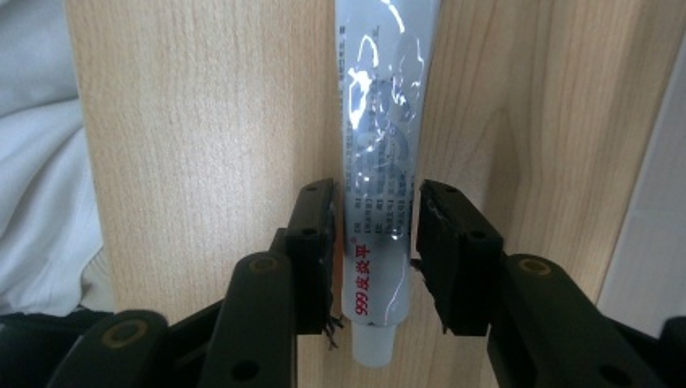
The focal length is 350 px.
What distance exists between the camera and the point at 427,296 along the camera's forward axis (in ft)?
0.41

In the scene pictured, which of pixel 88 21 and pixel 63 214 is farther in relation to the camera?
pixel 63 214

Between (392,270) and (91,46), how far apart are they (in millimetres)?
103

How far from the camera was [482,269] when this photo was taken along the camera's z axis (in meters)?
0.07

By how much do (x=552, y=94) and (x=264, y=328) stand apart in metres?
0.11

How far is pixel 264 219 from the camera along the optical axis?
0.379ft

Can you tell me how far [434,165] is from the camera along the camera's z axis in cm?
11.3

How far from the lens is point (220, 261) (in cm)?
11.9

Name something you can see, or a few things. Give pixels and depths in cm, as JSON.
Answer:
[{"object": "silver tube", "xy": [381, 162], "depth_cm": 8.1}]

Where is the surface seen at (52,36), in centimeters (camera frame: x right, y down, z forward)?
(-11.8, -6.5, 14.2)

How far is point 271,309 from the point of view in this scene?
60 mm

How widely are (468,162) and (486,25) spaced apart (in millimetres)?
41

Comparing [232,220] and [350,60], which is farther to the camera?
[232,220]

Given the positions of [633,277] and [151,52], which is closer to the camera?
[151,52]

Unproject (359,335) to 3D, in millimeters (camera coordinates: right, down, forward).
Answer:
(5, 39, 96)

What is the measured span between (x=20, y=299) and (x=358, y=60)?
223 mm

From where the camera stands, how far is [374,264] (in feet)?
0.29

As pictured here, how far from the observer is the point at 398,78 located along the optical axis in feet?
0.29
